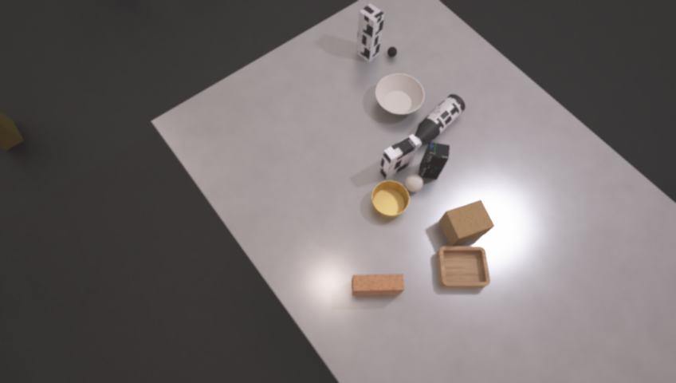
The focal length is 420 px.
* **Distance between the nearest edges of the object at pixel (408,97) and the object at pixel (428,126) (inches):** 1
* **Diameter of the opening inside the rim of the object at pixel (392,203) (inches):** 3
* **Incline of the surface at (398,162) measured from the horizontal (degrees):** 90
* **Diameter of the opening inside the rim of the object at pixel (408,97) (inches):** 5
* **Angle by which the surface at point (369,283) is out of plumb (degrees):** 90
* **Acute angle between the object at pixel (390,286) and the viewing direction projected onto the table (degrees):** 86
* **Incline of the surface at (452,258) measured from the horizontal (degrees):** 0
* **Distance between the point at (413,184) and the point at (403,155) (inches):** 3
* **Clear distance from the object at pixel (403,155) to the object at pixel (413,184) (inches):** 1
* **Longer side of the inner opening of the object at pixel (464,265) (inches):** 3
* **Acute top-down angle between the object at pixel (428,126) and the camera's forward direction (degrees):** 42
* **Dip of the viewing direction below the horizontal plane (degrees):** 67
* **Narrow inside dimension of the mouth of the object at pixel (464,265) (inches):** 3
